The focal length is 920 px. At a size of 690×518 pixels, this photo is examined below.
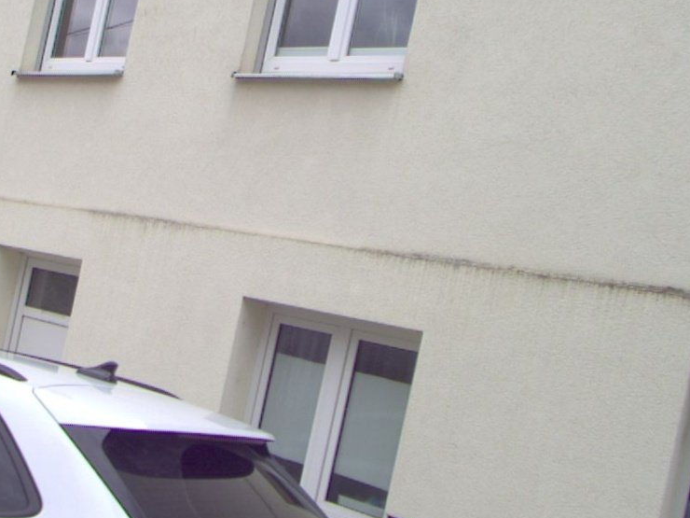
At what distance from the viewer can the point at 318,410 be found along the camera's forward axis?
5.97 m

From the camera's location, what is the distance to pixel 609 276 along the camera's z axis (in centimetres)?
509

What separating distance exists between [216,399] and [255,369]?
0.35 metres

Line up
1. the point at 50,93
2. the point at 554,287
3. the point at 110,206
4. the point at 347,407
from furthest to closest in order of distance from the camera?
the point at 50,93, the point at 110,206, the point at 347,407, the point at 554,287

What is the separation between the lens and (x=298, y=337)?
19.8 ft

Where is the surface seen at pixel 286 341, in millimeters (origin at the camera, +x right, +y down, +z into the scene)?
(-415, 542, 6365)

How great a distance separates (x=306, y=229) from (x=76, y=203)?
2.07 meters

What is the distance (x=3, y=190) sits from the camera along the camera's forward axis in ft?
24.2

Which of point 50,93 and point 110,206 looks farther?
point 50,93

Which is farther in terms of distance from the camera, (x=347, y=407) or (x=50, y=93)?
(x=50, y=93)

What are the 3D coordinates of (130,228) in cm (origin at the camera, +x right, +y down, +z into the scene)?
(-158, -22, 660)

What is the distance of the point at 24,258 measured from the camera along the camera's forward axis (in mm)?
7416

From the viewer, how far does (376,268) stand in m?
5.62

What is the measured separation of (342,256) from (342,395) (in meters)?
0.86

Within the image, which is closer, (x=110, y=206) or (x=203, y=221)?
(x=203, y=221)

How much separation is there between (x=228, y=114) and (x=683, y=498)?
3.55m

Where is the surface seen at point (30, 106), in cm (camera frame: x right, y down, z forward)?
(-260, -122, 737)

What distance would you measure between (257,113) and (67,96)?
1.88m

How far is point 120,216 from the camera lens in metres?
6.68

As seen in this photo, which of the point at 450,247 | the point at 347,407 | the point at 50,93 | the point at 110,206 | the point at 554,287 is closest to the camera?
the point at 554,287

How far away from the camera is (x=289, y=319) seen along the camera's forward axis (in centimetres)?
620

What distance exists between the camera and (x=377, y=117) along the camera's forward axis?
5859 millimetres

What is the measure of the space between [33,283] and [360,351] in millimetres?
3097
